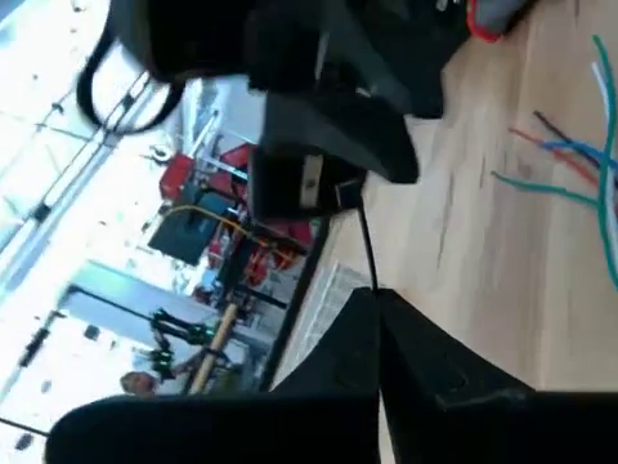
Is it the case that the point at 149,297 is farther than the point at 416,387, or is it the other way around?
the point at 149,297

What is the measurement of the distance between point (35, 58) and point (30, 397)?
8.125ft

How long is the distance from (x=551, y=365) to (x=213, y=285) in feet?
11.04

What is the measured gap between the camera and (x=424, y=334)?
0.248 ft

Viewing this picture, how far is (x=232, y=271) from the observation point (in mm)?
3359

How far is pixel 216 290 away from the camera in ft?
10.98

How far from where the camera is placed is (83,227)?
11.251 ft

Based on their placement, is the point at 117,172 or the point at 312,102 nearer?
the point at 312,102

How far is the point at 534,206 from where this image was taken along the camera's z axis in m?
0.22

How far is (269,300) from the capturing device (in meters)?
3.49

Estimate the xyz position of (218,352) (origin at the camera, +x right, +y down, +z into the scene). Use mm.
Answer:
(-556, 746, 2621)

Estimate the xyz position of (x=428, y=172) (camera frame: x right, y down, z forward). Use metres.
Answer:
(0.120, -0.060, 0.411)

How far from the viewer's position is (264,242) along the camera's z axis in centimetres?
357.2

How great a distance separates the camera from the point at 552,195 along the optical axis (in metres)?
0.21

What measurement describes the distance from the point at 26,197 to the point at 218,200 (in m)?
1.41

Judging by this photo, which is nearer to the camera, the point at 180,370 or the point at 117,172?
the point at 180,370

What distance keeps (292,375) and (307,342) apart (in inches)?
12.68
